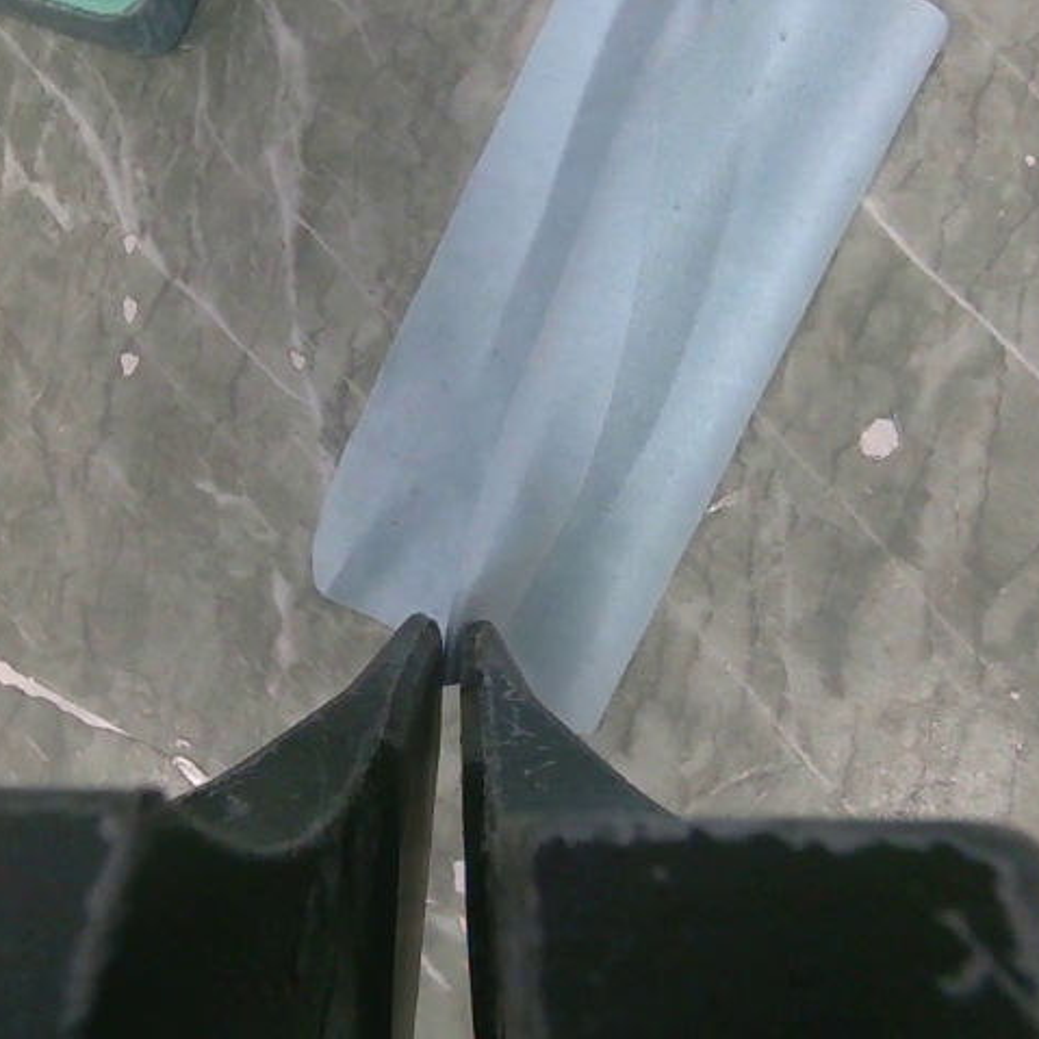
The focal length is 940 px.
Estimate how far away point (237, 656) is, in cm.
18.7
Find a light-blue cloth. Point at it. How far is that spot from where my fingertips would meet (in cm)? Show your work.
Where the fingertips would meet: at (449, 634), depth ≈ 14.9 cm
Light-blue cloth: at (703, 111), depth ≈ 16.8 cm
Forward = object depth - fingertip depth = 16.8 - 14.9 = 1.9 cm
Right of the fingertips ≈ 4.5 cm
Down from the fingertips ≈ -9.2 cm
Total distance = sqrt(forward^2 + right^2 + down^2) = sqrt(1.9^2 + 4.5^2 + (-9.2)^2) = 10.4 cm
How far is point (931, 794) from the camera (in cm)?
16.9
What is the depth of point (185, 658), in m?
0.188
